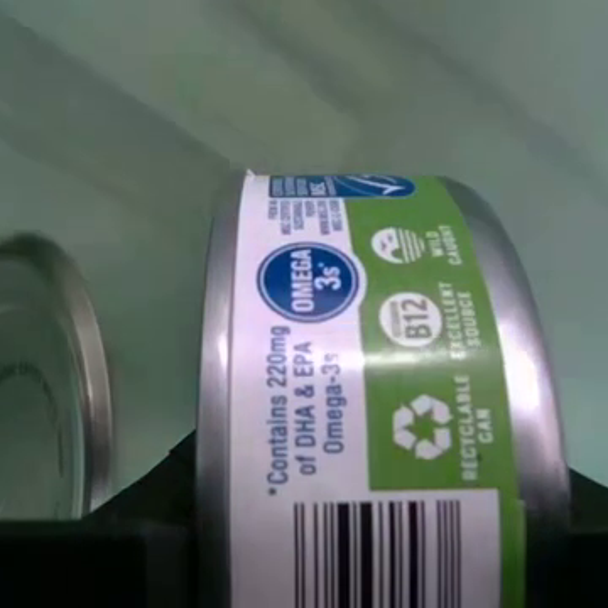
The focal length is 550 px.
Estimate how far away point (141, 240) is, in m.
0.127
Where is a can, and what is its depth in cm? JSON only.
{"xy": [382, 472], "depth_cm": 5.6}
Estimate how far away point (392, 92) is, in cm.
12.6
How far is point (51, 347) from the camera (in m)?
0.107
